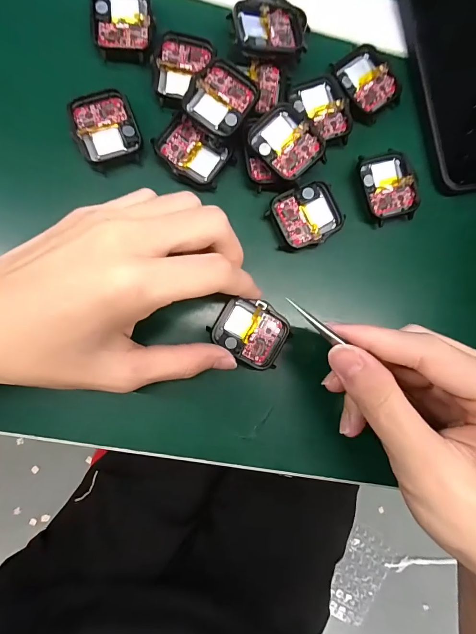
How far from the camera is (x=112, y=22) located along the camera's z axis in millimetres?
213

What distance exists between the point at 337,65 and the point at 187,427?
10.18 inches

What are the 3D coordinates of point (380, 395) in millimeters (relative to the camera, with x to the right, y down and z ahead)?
(66, 36, 158)

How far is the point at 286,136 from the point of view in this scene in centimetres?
21.4

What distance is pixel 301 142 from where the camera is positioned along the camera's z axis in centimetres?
21.3

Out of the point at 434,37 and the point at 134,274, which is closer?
the point at 134,274

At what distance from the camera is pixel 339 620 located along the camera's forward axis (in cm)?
91.9

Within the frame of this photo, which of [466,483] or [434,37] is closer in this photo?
[466,483]

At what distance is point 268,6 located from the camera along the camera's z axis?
0.702ft

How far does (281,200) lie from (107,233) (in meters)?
0.12

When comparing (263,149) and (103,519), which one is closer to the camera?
(263,149)

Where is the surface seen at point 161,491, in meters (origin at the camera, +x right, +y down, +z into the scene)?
(-0.084, 0.192, 0.375)

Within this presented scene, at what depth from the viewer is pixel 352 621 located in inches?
35.81

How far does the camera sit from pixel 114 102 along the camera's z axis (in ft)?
0.69

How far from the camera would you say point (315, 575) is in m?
0.37

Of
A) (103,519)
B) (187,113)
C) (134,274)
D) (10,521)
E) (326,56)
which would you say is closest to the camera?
(134,274)

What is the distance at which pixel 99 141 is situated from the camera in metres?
0.21

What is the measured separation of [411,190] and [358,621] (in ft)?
3.76

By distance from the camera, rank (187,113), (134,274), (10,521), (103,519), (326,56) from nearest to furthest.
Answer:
(134,274)
(187,113)
(326,56)
(103,519)
(10,521)

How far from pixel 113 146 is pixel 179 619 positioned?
15.21 inches

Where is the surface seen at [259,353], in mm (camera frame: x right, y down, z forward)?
(14, 23, 214)

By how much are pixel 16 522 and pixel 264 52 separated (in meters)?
1.13

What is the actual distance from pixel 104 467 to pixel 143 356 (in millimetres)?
295
